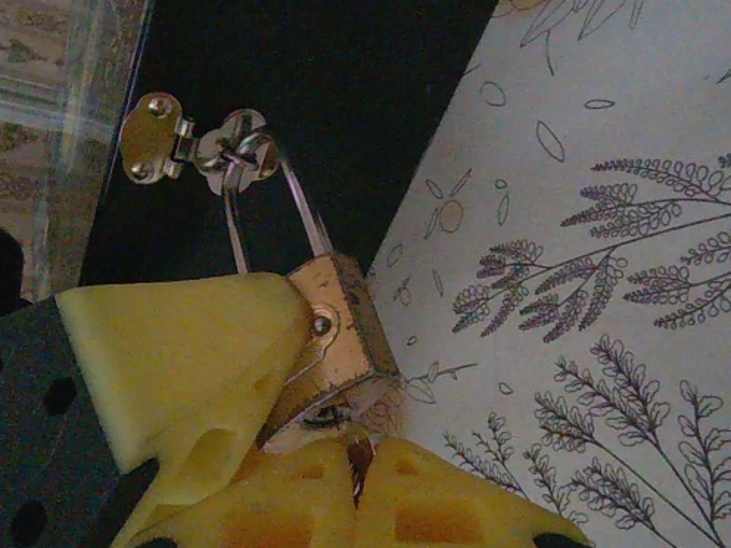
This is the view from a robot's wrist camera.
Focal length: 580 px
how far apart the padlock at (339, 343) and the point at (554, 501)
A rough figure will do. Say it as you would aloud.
Six centimetres
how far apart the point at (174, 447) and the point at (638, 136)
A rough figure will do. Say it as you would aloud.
Ten centimetres
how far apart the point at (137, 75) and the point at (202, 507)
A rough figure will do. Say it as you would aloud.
Nine centimetres
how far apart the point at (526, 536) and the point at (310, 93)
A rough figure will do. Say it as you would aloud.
Eleven centimetres
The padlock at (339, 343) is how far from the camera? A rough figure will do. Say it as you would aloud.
Ten centimetres
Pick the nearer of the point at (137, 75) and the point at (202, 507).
The point at (202, 507)
